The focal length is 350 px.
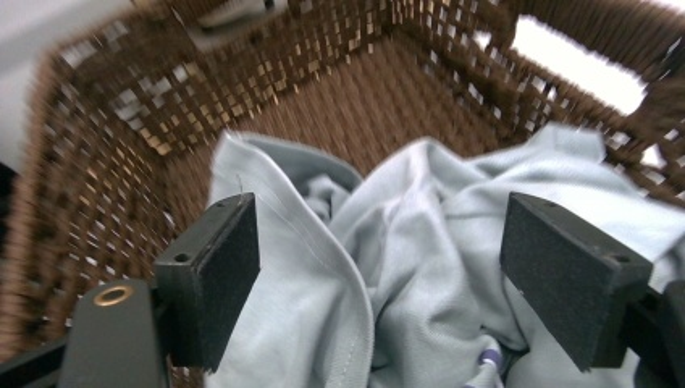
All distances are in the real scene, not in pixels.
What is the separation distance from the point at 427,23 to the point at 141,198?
24.6 cm

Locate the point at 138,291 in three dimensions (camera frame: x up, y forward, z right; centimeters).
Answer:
(-1.8, 6.3, -3.7)

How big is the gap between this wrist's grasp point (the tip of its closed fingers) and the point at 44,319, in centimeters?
12.6

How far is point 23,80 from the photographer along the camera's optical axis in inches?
43.35

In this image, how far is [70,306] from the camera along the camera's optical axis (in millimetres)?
141

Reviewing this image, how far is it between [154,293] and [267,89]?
0.877ft

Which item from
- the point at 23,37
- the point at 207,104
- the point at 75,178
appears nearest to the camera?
the point at 75,178

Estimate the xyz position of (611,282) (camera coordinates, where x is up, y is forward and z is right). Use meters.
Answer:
(-0.016, 0.062, 0.048)

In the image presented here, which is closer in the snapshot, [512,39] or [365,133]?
[512,39]

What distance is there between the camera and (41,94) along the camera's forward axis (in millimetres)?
198

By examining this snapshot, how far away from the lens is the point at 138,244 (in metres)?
0.209

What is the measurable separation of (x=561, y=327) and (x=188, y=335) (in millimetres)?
76

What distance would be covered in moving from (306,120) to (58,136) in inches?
6.49

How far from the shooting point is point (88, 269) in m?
0.160

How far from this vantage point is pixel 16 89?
1111 mm

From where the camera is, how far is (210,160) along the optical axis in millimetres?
297

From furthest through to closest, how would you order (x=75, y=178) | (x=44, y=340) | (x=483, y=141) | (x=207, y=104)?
1. (x=207, y=104)
2. (x=483, y=141)
3. (x=75, y=178)
4. (x=44, y=340)

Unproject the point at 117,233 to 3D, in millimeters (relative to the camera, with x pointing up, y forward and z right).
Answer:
(-22, 196, -127)

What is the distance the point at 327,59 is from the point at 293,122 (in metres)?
0.067

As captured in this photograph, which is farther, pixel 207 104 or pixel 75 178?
pixel 207 104

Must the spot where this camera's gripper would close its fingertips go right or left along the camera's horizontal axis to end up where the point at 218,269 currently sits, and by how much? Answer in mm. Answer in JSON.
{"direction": "left", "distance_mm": 35}

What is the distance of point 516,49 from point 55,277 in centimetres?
25.5

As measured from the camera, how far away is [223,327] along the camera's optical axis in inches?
2.95

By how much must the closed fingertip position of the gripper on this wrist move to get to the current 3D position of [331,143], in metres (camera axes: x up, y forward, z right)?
(0.047, 0.161, -0.018)

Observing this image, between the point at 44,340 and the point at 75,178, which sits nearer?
the point at 44,340

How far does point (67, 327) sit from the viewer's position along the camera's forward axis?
0.442 feet

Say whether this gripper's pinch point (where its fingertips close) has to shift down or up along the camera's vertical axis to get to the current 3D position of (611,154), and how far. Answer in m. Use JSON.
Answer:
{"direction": "up", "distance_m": 0.027}
